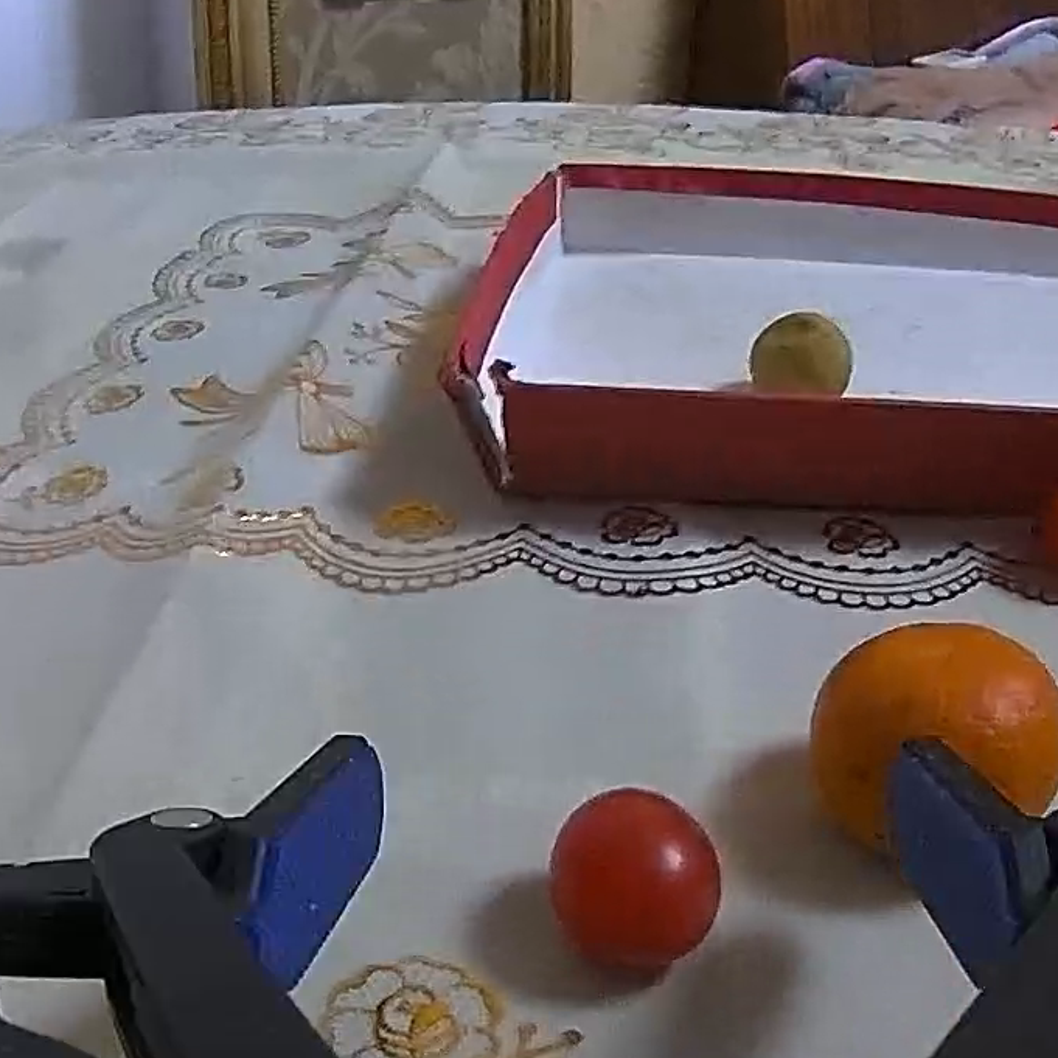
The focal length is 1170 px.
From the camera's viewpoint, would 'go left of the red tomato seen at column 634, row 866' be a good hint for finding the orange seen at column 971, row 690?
No.
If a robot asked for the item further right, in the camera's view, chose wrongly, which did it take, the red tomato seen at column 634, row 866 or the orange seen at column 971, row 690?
The red tomato.
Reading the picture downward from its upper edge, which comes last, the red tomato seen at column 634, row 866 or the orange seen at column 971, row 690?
The red tomato.
